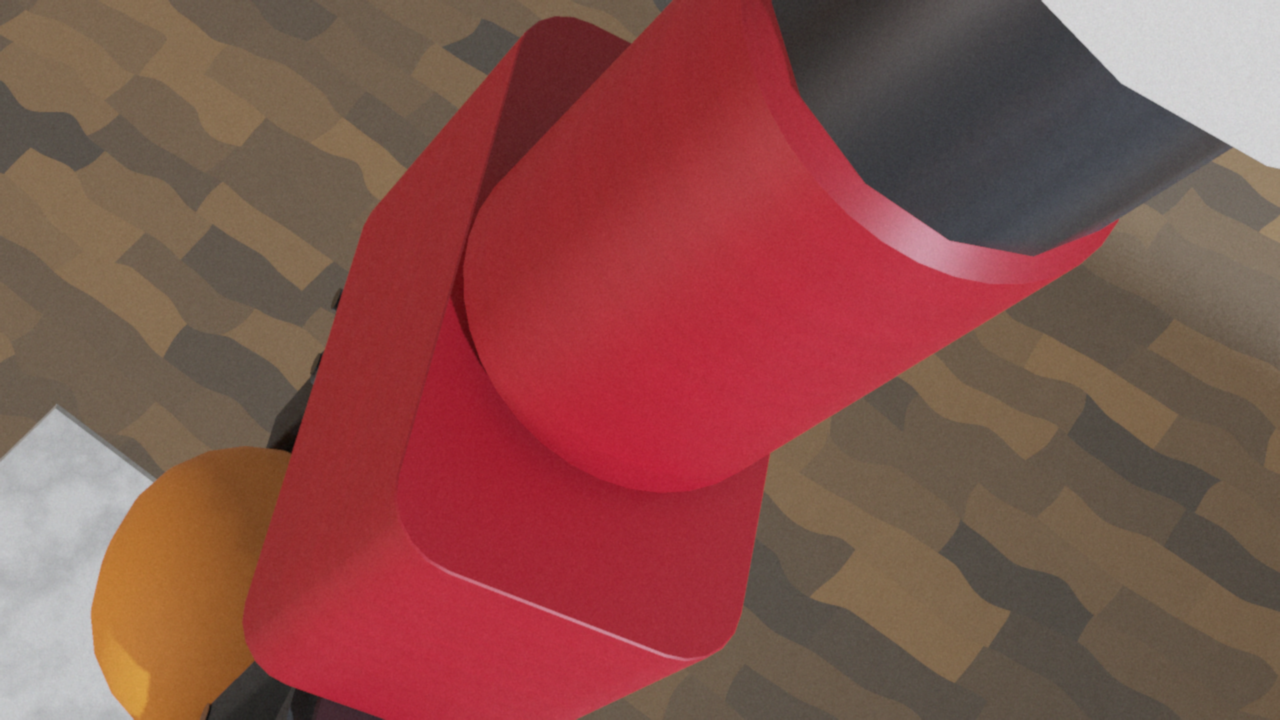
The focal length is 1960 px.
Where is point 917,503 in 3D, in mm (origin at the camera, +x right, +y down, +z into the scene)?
(228, 118, 1612)

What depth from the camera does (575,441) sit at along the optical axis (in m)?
0.250

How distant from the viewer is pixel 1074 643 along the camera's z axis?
1.553 m

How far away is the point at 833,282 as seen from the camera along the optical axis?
8.06 inches

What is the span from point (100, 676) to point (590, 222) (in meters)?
0.409

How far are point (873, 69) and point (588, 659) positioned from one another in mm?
104

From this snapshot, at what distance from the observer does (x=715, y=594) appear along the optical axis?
0.857 ft

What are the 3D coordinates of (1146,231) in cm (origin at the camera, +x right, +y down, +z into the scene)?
(45.0, -11.4, 174.3)

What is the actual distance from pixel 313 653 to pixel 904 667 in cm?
130.2

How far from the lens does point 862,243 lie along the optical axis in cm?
19.8

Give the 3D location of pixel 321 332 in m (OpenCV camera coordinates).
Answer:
(-0.273, -0.024, 1.686)

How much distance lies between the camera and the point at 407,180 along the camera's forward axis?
1.022ft

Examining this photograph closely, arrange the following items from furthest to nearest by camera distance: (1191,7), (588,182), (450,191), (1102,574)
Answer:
(1102,574) → (450,191) → (588,182) → (1191,7)

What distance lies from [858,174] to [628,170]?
0.110 feet

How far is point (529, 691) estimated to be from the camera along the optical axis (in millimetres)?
276

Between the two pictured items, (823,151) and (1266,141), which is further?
(823,151)

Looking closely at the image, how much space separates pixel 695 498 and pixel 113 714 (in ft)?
1.203

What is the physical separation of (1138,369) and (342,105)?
750mm

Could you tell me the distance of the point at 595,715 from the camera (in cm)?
152.1

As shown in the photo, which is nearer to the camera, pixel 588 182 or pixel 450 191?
pixel 588 182

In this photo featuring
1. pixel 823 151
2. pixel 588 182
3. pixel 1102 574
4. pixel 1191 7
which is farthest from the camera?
pixel 1102 574

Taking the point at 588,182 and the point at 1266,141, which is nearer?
the point at 1266,141

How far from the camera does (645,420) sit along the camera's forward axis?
24.0cm
